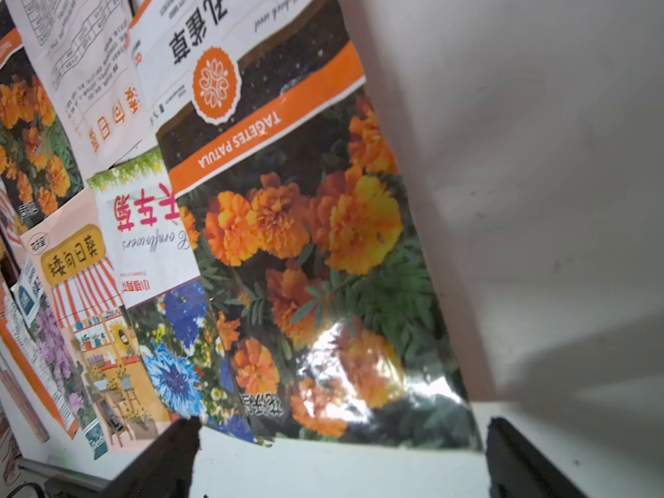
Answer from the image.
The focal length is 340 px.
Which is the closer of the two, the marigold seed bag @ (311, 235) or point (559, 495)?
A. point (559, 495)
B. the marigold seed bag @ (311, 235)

A

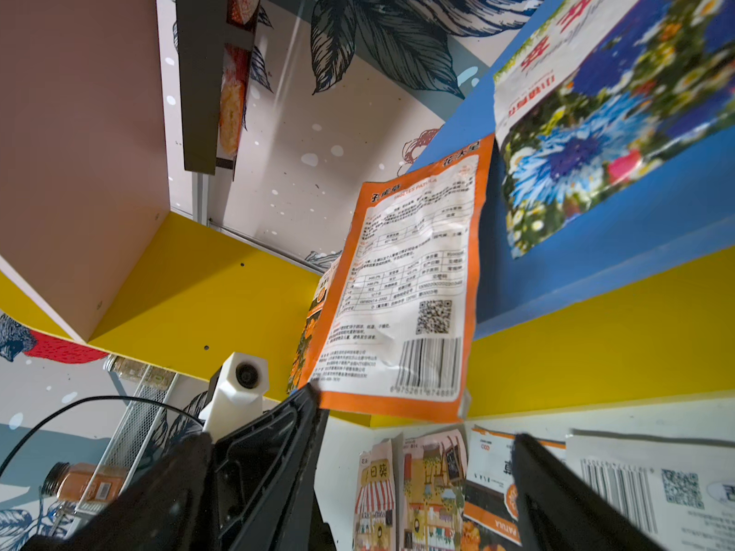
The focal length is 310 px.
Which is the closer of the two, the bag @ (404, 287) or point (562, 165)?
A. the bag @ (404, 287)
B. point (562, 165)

B

